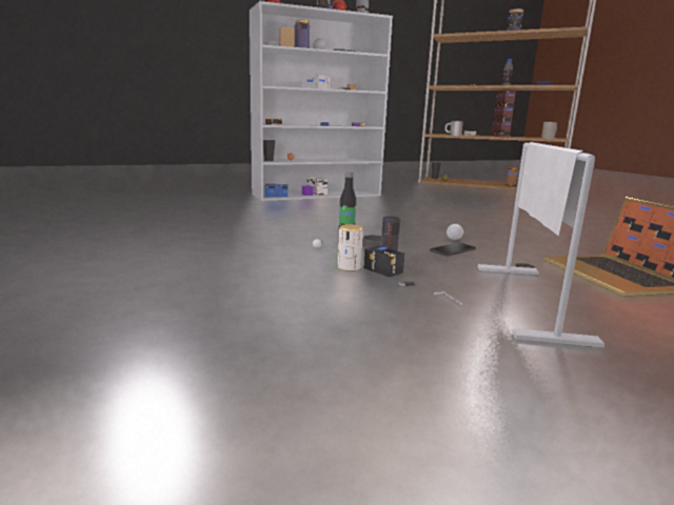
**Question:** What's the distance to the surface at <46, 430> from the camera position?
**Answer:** 0.601 metres

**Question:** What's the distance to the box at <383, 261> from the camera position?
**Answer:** 1.273 metres

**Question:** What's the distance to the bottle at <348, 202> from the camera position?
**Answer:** 1.644 metres

